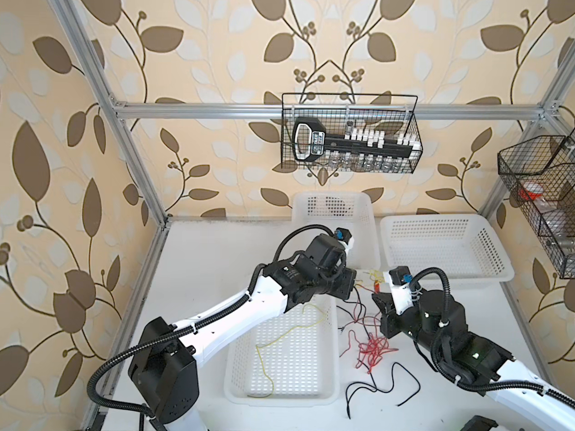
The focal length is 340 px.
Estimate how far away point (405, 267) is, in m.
0.642
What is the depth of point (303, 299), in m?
0.591
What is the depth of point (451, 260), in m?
1.112
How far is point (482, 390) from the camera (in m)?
0.523
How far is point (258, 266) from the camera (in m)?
0.577
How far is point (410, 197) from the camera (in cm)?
118.5
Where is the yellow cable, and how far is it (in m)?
(316, 323), 0.949 m
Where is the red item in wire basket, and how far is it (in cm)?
(533, 196), 82.5 cm
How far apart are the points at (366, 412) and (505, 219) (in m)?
0.805
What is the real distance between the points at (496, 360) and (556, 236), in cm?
38.6
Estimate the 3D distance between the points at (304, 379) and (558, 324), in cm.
69.2
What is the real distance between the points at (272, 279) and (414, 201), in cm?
81.1
